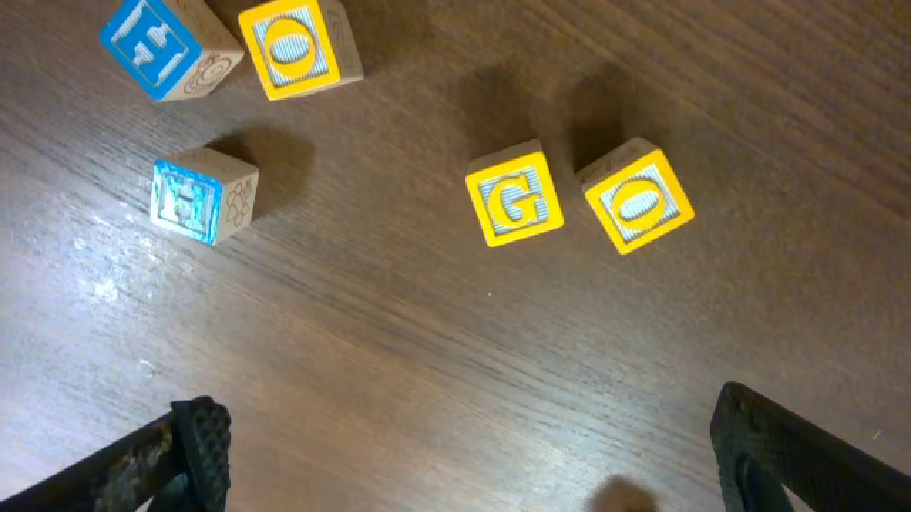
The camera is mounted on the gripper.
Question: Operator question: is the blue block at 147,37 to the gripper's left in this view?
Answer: yes

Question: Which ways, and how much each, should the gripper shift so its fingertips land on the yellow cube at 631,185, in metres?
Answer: 0.064 to the right, then 0.022 up, then 0.091 forward

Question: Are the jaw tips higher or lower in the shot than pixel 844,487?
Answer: higher

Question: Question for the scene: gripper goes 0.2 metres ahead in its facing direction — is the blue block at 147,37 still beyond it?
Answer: no

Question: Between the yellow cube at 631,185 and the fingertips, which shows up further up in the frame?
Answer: the yellow cube at 631,185

